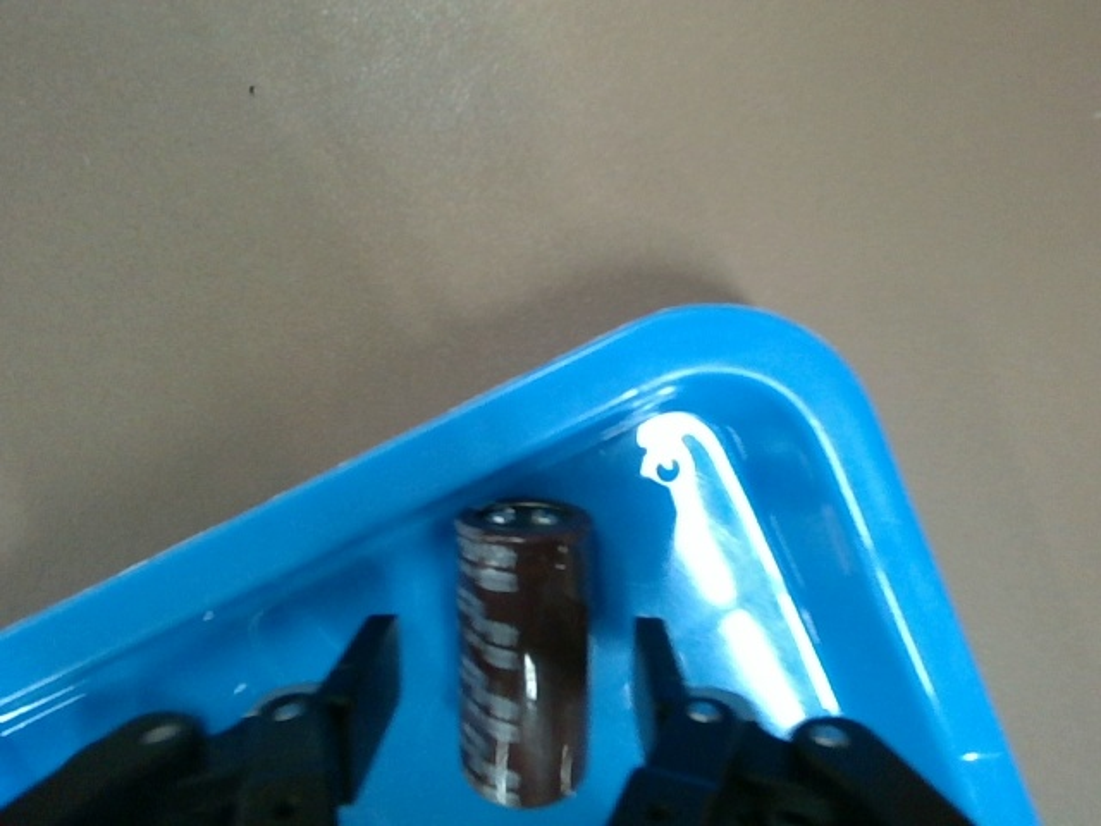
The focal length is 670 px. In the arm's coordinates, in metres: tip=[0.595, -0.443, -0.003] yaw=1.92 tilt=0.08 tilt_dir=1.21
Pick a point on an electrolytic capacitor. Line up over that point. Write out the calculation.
Electrolytic capacitor: pixel (522, 653)
Where the gripper would land: (514, 672)
Gap right in the image ≈ 0.002 m
Gap up in the image ≈ 0.021 m
Image right, in the arm's axes = (cos(yaw), sin(yaw)) = (cos(1.92), sin(1.92)) = (-0.342, 0.940)
Image up, in the arm's axes = (-sin(yaw), cos(yaw)) = (-0.940, -0.342)
Move = gap right × image right + gap up × image up = 0.002 × (-0.342, 0.940) + 0.021 × (-0.940, -0.342) = (-0.020, -0.005) m
Goal = tip + move = (0.595, -0.443) + (-0.020, -0.005) = (0.575, -0.448) m
Distance to move = √((-0.020)² + (-0.005)²) = 0.021 m
Already lined up (within 0.02 m)? 0.021 ≥ 0.02, so no
